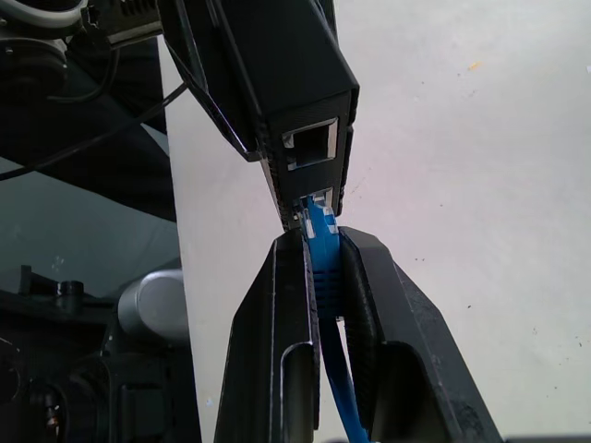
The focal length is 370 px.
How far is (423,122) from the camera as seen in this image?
9.42 inches

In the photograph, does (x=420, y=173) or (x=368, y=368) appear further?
(x=420, y=173)

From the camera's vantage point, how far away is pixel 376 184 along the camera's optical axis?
9.40 inches

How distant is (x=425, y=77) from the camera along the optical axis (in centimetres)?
25.2

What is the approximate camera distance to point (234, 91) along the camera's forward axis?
8.4cm

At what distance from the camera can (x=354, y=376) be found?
7.2 cm

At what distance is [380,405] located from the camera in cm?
6.5

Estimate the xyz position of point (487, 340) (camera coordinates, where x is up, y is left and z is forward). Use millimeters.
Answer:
(-59, -97, 179)

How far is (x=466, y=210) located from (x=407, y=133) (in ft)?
0.219

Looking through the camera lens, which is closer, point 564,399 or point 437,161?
point 564,399

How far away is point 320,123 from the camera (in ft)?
0.263

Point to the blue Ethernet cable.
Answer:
(323, 268)

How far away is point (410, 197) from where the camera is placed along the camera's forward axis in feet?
0.735

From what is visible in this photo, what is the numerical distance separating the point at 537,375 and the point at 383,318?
15.1cm

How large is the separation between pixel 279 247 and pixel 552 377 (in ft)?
0.524

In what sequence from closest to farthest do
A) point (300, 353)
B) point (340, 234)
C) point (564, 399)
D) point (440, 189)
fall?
point (300, 353)
point (340, 234)
point (564, 399)
point (440, 189)

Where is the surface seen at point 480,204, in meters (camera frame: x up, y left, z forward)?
(0.009, -0.107, 0.204)

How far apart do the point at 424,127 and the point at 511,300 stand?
0.118m
